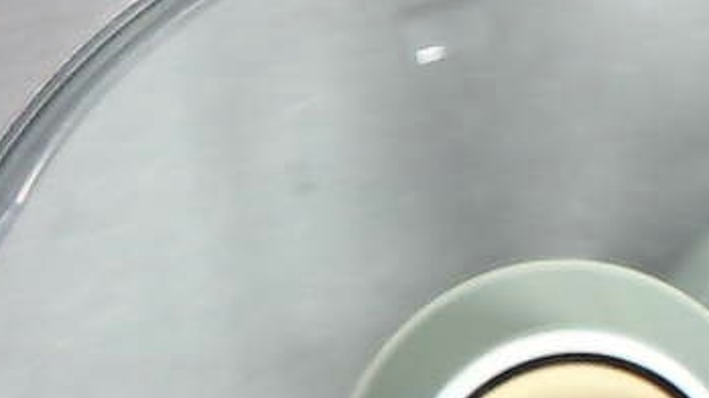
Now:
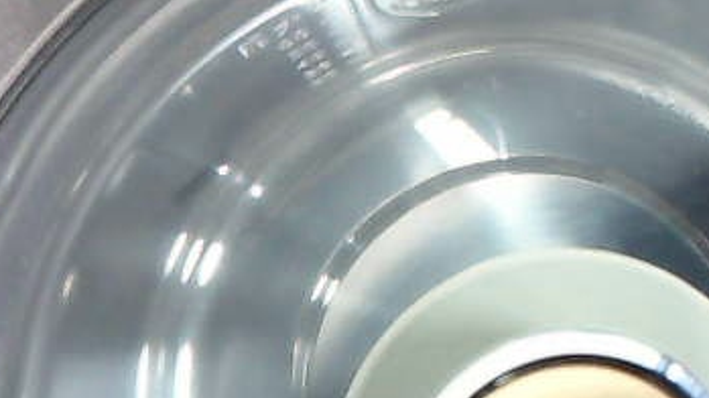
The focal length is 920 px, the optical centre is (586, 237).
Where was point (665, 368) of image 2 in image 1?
moved
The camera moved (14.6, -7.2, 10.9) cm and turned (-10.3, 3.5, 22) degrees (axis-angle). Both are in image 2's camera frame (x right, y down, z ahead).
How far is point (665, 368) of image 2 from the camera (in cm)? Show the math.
Match in image 1: it moved, so can't triangulate
Depth: about 11.9 cm
